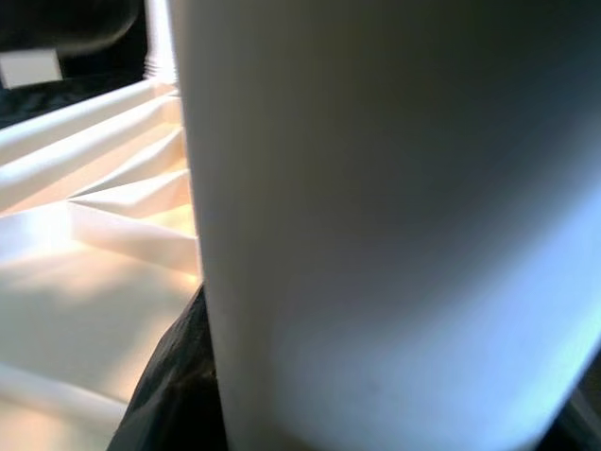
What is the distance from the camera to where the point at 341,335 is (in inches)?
2.33

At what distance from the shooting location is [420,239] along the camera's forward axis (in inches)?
2.06

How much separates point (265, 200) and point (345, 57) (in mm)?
23

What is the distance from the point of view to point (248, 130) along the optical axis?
0.054 metres

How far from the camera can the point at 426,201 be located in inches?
1.98

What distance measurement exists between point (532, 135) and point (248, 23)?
3.9cm

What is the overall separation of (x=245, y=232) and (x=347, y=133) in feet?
0.073

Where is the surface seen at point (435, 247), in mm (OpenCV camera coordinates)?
(18, 3, 52)

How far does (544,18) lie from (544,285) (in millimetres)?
34

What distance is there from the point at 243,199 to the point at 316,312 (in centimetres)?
2.1

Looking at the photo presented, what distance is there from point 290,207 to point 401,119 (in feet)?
0.063

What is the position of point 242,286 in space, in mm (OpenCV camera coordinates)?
(-9, 10, 63)

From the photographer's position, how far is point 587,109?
0.147 ft

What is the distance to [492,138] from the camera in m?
0.047

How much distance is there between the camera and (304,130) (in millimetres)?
51

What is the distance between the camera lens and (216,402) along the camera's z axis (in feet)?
0.205

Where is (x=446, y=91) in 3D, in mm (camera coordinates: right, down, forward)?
(18, -16, 46)

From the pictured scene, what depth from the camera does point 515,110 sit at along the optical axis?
4.6cm
